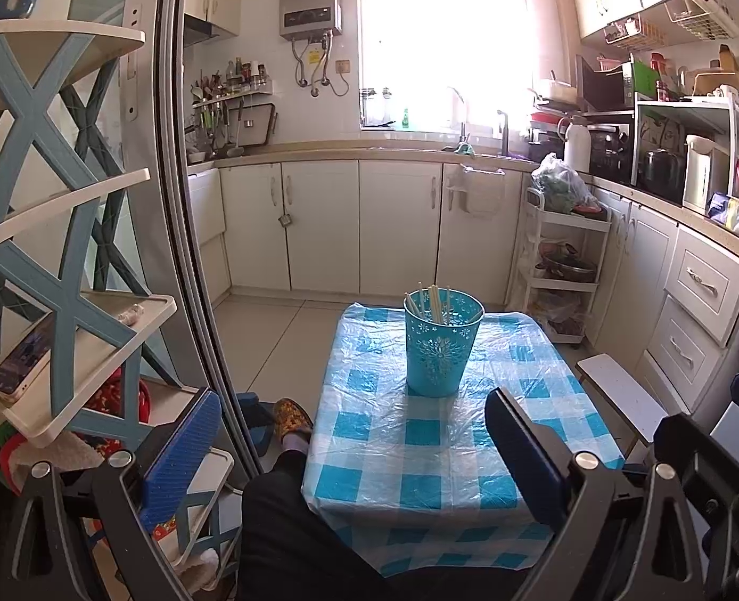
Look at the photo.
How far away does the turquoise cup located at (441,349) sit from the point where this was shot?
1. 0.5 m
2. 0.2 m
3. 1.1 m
1.
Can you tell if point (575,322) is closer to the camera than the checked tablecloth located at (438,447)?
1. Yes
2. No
2.
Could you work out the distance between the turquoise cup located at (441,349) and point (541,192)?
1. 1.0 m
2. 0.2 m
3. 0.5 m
1.
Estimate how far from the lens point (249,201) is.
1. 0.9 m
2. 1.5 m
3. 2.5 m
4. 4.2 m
2.
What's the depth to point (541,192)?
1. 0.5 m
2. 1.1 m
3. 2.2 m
2.
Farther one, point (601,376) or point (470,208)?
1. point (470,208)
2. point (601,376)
1.
